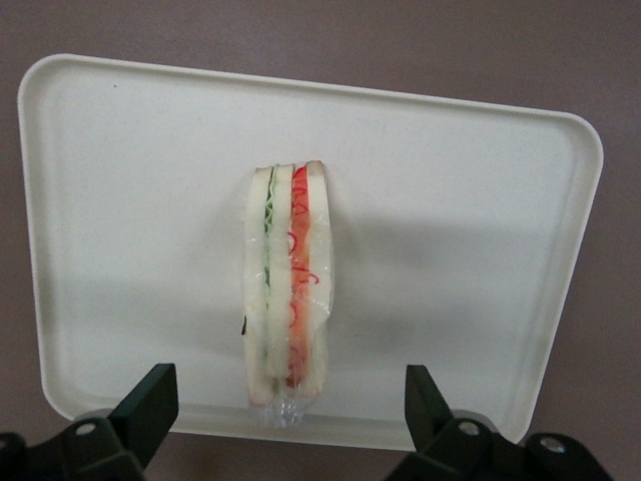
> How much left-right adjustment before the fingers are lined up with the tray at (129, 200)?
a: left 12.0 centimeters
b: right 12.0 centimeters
a: left 12.0 centimeters
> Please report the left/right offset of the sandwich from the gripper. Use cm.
Left 0.6 centimeters
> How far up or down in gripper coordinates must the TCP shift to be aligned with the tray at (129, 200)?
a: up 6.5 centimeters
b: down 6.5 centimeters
a: up 6.5 centimeters
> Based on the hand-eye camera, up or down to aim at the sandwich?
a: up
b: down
a: up
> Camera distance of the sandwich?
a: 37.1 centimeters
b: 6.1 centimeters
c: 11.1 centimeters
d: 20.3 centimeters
d: 20.3 centimeters
